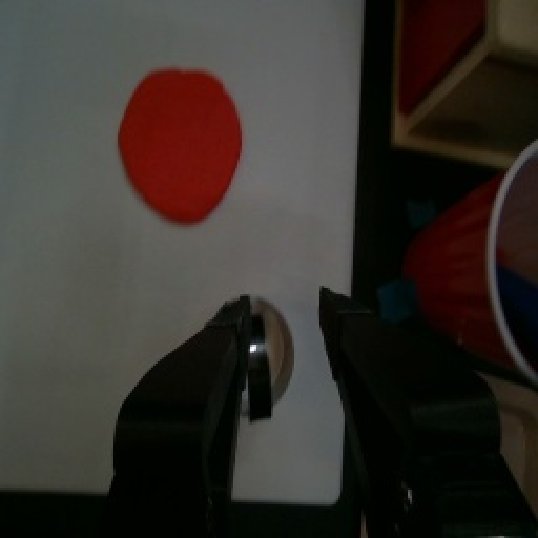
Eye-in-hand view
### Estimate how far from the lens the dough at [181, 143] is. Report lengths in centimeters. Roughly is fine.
23

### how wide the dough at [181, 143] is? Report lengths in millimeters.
82

